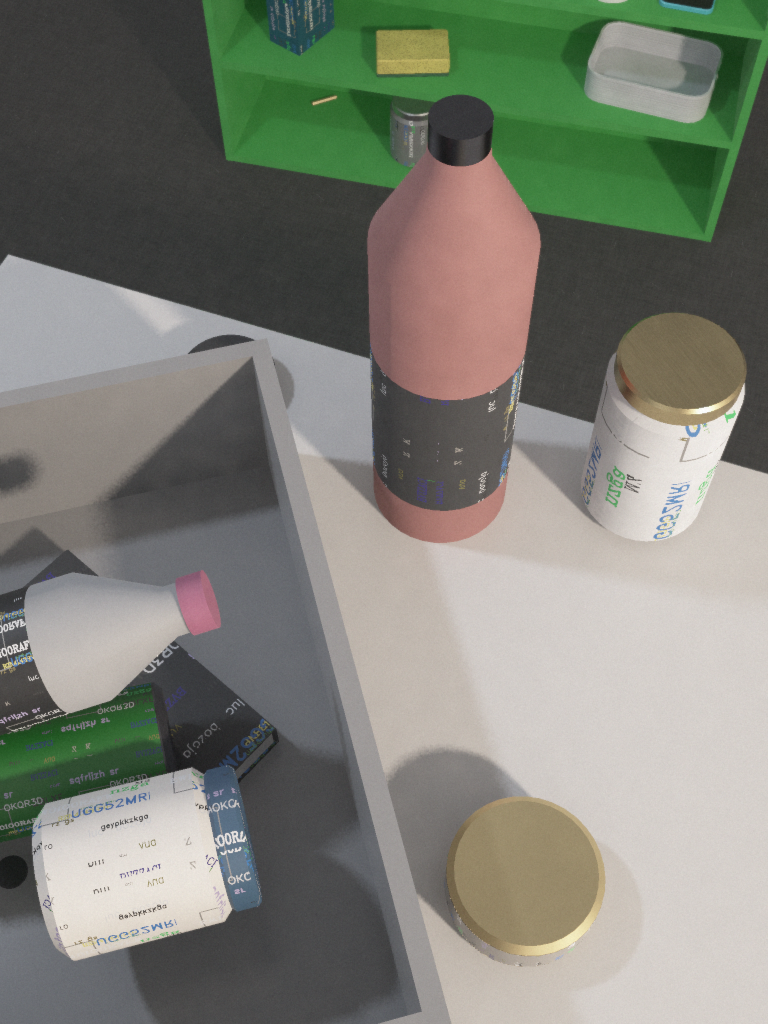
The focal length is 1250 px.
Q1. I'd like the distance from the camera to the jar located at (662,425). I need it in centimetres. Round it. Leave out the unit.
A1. 70

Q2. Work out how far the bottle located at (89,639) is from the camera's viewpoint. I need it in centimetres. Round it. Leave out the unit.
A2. 59

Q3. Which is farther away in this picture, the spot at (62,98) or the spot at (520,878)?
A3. spot at (62,98)

